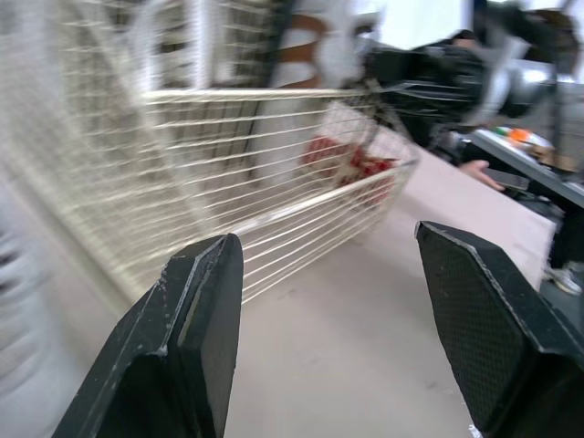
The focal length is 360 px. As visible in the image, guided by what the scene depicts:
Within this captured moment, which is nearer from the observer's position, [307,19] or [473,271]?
[473,271]

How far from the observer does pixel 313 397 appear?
21.2 cm

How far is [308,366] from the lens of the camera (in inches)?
9.04

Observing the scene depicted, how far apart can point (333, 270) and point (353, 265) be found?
0.03 metres

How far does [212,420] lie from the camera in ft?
0.21

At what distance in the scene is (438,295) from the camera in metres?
0.09

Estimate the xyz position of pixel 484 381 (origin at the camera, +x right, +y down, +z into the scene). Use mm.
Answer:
(36, 31, 68)

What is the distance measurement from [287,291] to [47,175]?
0.686 feet

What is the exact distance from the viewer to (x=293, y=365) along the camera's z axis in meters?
0.23

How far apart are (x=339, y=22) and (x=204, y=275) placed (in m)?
0.23

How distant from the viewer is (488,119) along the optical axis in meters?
0.29

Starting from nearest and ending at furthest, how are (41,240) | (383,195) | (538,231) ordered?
(41,240) → (383,195) → (538,231)

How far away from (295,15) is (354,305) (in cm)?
22.1

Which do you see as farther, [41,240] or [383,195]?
[383,195]

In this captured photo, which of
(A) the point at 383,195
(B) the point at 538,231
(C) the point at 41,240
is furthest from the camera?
(B) the point at 538,231

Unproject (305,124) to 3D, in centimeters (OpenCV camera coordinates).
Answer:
(1.0, -7.9, 30.3)

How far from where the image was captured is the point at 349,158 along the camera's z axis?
416mm

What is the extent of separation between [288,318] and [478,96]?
21.7 centimetres

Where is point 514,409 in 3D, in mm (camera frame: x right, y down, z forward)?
(38, 33, 62)

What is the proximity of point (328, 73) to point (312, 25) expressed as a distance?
1.31 inches

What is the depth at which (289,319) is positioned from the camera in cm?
25.7

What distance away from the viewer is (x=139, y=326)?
0.199 feet

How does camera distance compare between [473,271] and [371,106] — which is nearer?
[473,271]
